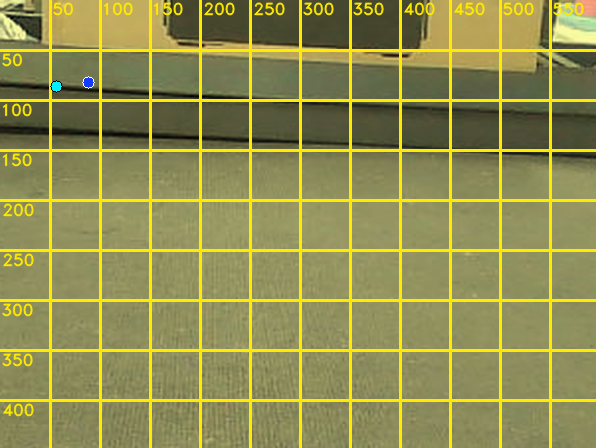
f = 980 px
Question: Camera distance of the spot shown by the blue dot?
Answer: I'd say 89 centimeters.

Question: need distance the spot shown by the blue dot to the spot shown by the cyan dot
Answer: About 3 centimeters, straight-line.

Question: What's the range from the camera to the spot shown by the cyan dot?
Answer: Roughly 89 centimeters from the viewpoint.

